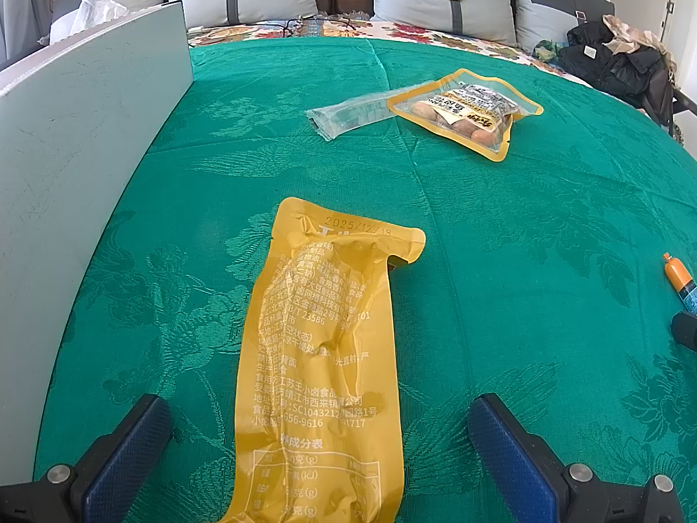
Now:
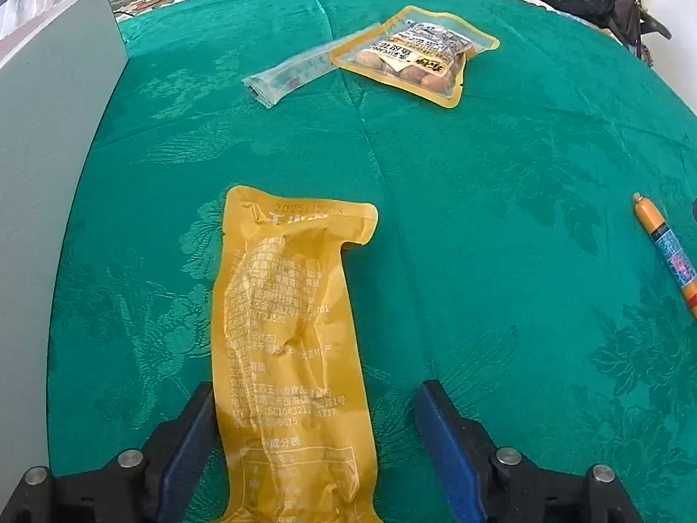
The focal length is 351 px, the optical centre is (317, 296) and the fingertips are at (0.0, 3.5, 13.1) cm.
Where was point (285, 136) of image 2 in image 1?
[341, 167]
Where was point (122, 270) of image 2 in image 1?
[163, 261]
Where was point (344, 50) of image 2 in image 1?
[401, 100]
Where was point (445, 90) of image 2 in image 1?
[493, 145]
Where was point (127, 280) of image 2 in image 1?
[166, 271]
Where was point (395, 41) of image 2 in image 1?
[449, 97]
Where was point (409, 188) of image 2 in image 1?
[456, 227]
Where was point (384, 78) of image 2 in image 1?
[438, 129]
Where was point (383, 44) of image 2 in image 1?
[438, 98]
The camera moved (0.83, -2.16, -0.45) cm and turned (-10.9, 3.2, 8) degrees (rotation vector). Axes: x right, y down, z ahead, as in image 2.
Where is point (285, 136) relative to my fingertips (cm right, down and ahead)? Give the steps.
Match in image 1: (341, 167)
Lens distortion: too large to triangulate
Estimated depth ≈ 18.5 cm
Right of the camera ≈ -1.8 cm
Down from the camera ≈ -9.2 cm
From the fingertips = (right, down, depth) − fingertips = (-1.8, -9.2, 18.5) − (0.0, 3.5, 13.1) = (-1.8, -12.7, 5.4) cm
Would closing now pinch that exact spot? no
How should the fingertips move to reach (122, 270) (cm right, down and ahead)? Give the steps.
Match in image 1: (163, 261)
Lens distortion: large, but it has little effect on this depth
Without the rotation = (163, 261) rotated by (10.9, -3.2, -8) degrees = (125, 215)
Disparity in y = 215 − 270 = -55 px
Pixels from centre = 215 − 296 = -81 px
Depth = (focal length × move down − pixels from centre × move ahead) / disparity = (351 × (-2.16) − (-81) × (-0.45)) / (-55) = (-758.16 − 36.45) / (-55) = -794.61 / (-55) = 14.4 cm
Right of the camera ≈ -9.0 cm
Down from the camera ≈ -1.2 cm
From the fingertips = (right, down, depth) − fingertips = (-9.0, -1.2, 14.4) − (0.0, 3.5, 13.1) = (-9.0, -4.7, 1.3) cm
Would closing now pinch that exact spot? no
